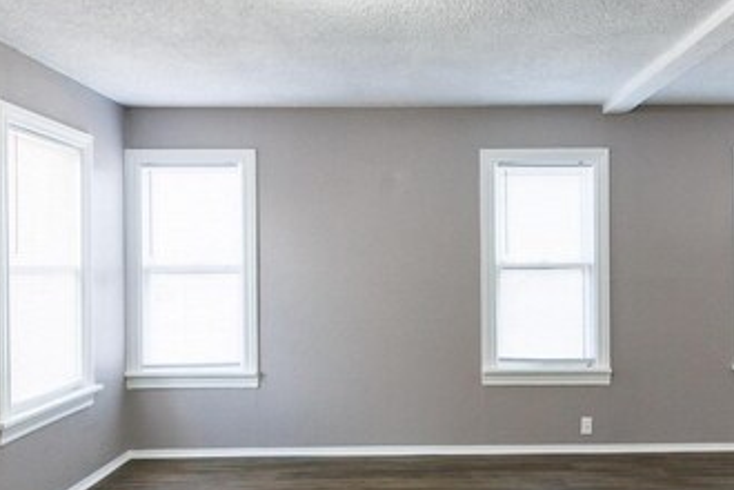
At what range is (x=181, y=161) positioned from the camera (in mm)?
4867

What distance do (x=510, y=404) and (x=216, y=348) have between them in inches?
82.5

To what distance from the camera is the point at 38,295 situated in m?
3.81

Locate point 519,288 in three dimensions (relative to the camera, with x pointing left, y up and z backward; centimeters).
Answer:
(-109, -31, -471)

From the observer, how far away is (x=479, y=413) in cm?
467

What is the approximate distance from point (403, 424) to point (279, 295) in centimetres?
126

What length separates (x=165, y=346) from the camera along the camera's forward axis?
15.9 feet

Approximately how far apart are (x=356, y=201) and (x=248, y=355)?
51.6 inches

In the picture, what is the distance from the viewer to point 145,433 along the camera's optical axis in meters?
4.82

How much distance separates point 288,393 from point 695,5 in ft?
11.2

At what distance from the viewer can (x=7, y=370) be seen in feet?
11.2

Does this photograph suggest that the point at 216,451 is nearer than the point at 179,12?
No

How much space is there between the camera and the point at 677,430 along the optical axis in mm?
4562

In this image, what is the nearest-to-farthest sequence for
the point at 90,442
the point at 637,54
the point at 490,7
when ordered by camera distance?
the point at 490,7
the point at 637,54
the point at 90,442

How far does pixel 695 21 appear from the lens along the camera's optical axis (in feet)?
9.87

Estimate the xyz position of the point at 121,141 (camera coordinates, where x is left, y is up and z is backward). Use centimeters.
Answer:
(166, 70, -484)

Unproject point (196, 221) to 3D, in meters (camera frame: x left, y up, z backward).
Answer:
(1.17, 0.15, -4.86)

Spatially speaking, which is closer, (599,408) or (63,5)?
(63,5)

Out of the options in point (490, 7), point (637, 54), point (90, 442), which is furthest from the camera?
point (90, 442)

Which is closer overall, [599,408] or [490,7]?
[490,7]

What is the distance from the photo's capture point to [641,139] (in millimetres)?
4681

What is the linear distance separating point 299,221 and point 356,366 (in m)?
1.09

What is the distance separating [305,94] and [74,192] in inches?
59.6
